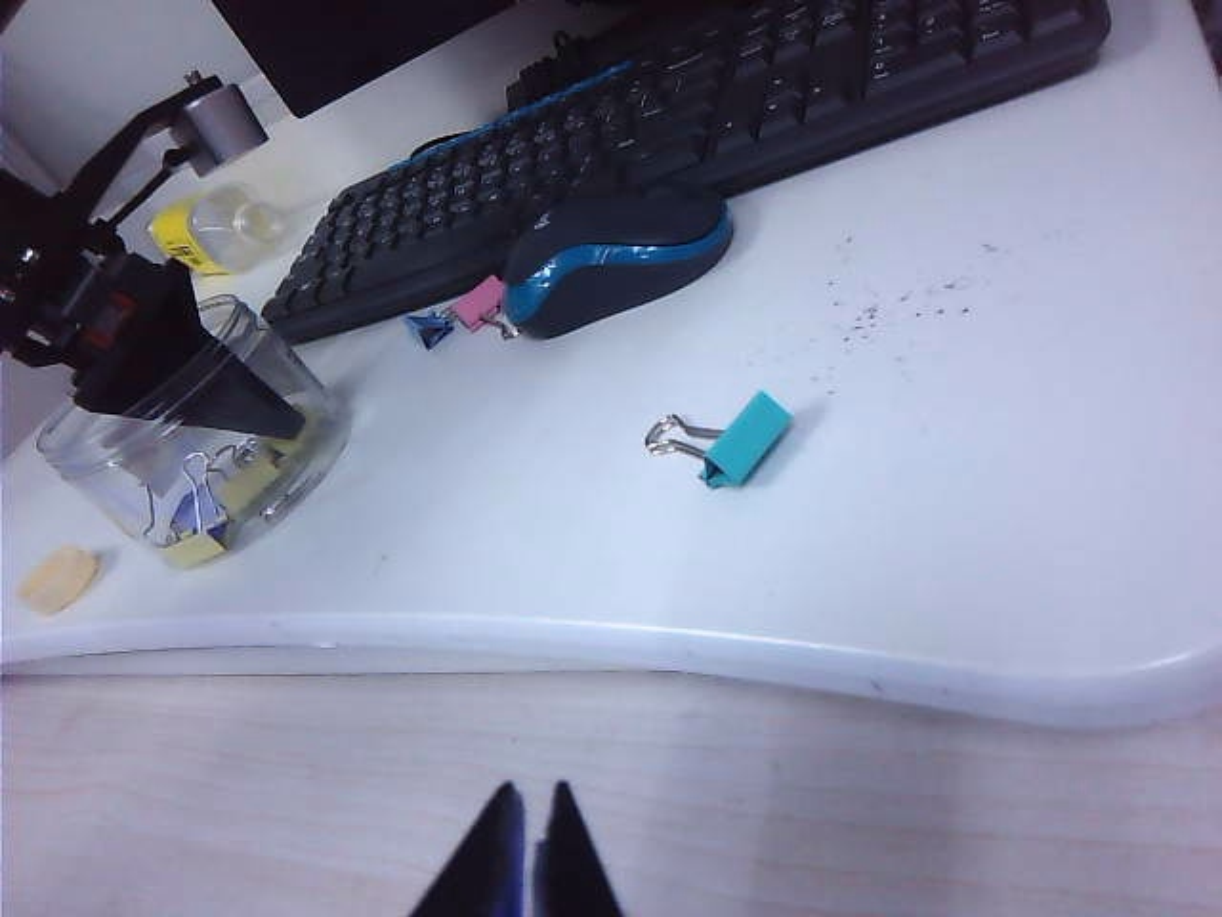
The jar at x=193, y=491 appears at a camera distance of 341 millimeters.
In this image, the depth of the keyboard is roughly 374 millimeters.
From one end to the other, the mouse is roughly 91 millimeters.
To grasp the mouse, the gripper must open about 47 millimeters.
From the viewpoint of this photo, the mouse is 326 millimeters away.
